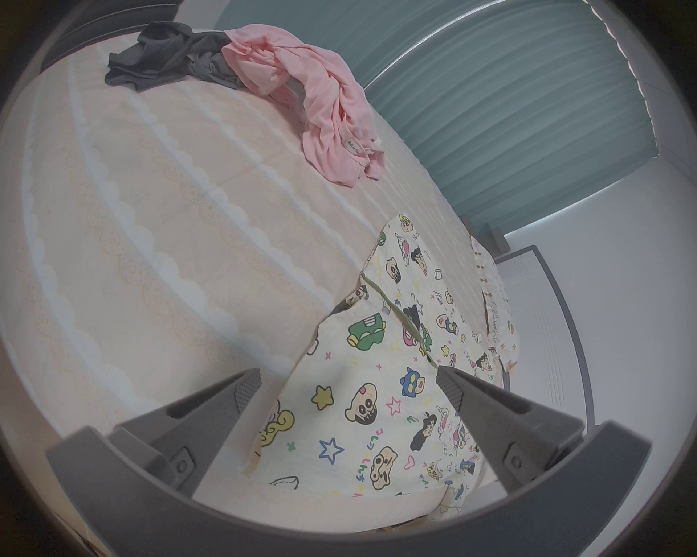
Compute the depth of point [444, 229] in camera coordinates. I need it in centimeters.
68.5 cm
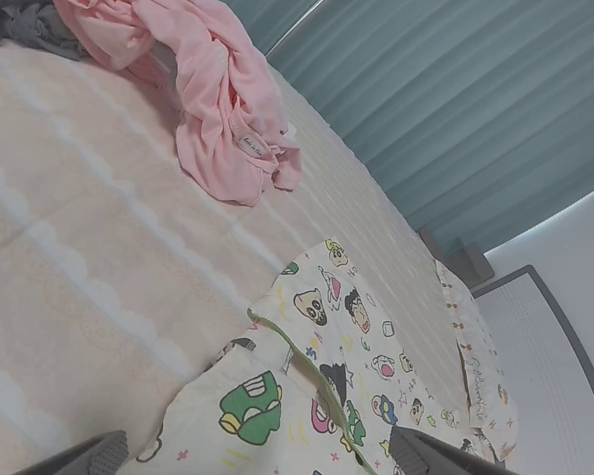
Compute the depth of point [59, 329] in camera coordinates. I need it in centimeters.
10.7 cm
